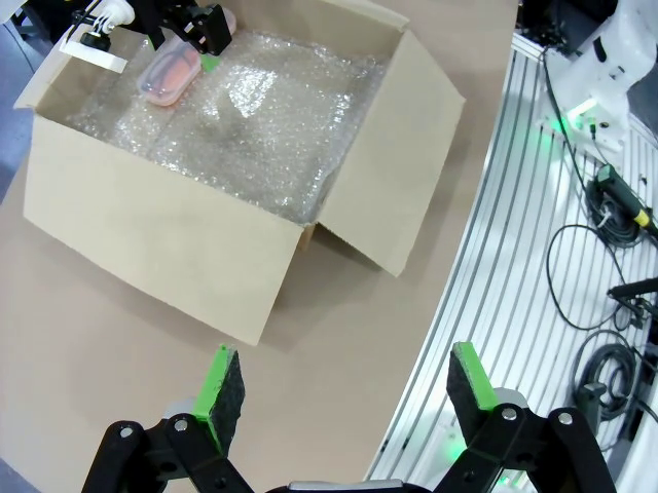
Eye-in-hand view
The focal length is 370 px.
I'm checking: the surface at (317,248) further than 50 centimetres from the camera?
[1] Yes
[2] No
2
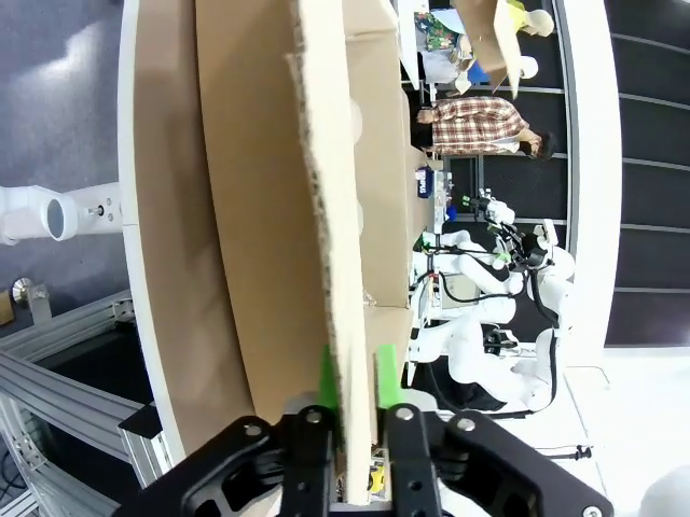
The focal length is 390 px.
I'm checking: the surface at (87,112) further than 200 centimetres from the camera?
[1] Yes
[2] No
2
